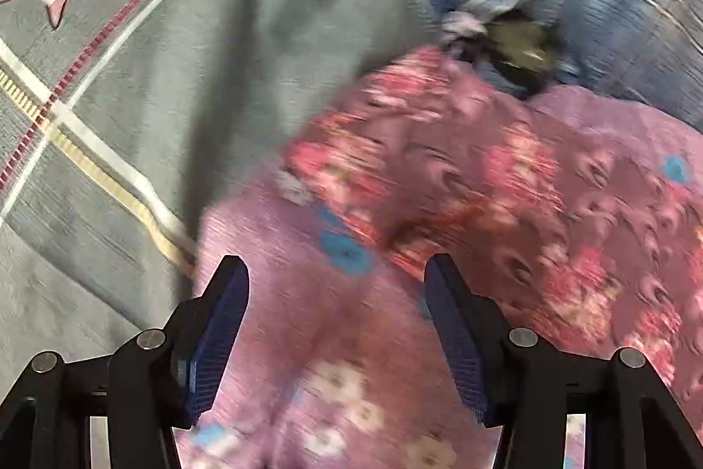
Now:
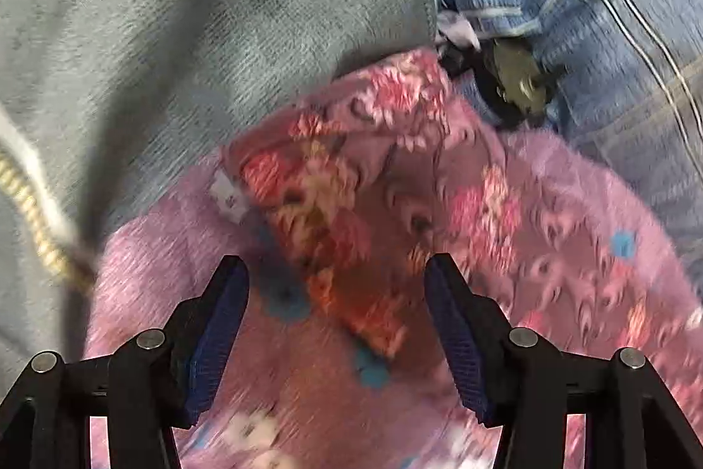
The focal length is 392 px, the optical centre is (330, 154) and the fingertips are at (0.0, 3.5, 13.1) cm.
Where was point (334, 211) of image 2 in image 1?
[377, 179]
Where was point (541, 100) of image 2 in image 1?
[553, 59]
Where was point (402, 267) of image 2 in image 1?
[444, 220]
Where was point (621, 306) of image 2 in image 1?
[687, 228]
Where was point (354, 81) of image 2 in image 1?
[366, 79]
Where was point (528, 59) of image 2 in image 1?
[532, 28]
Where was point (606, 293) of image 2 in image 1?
[667, 218]
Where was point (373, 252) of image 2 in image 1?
[413, 210]
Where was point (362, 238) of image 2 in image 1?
[400, 199]
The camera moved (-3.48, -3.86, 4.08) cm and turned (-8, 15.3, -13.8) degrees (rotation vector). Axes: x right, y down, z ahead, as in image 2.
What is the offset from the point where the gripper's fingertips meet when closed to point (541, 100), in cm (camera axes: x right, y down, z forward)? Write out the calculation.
Match in image 1: (553, 59)
Lens distortion: too large to triangulate
Estimated depth: about 24.7 cm
Right of the camera: about 15.0 cm
Down from the camera: about -3.8 cm
Offset = (right, down, depth) - fingertips = (15.0, -3.8, 24.7) - (0.0, 3.5, 13.1) = (15.0, -7.3, 11.6) cm
Between the fingers? no
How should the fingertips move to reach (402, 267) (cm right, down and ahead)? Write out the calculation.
Match in image 1: (444, 220)
Lens distortion: small
Without the rotation = (444, 220) rotated by (8, -15.3, 13.8) degrees = (325, 175)
Shift in y = 175 - 267 = -92 px
Pixels from centre = 175 - 154 = 21 px
Depth = (focal length * move down - pixels from centre * move ahead) / shift = (392 * (-3.86) - 21 * 4.08) / (-92) = (-1513.12 - 85.68) / (-92) = -1598.8 / (-92) = 17.4 cm
Right of the camera: about 3.3 cm
Down from the camera: about 5.2 cm
Offset = (right, down, depth) - fingertips = (3.3, 5.2, 17.4) - (0.0, 3.5, 13.1) = (3.3, 1.7, 4.3) cm
Between the fingers? no
